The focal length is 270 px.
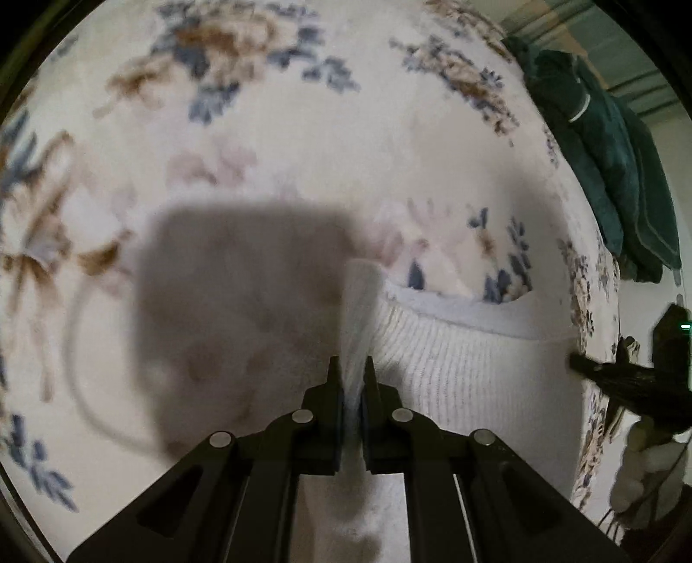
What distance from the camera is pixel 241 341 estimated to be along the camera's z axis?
0.421ft

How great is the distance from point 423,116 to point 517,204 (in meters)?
0.148

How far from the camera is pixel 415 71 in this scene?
23.4cm

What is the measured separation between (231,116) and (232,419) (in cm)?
18.6

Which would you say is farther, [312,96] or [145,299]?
[312,96]

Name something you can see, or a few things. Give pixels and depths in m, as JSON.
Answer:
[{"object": "floral blanket", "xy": [268, 143], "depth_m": 0.148}, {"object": "white knit garment", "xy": [467, 373], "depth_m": 0.154}]

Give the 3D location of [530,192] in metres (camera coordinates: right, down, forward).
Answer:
(0.244, -0.134, 0.278)

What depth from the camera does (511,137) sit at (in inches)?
11.52

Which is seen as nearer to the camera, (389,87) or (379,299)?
(379,299)

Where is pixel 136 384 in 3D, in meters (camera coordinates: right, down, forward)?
(-0.111, 0.048, 0.102)

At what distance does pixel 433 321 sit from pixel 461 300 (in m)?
0.048

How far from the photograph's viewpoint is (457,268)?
195 mm

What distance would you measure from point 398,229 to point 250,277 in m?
0.102

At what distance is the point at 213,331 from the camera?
12.3cm

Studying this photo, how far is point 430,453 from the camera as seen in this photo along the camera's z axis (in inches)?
2.26

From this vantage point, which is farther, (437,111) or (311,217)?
(437,111)

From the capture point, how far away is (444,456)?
0.055m

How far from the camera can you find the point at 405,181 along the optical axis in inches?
7.34
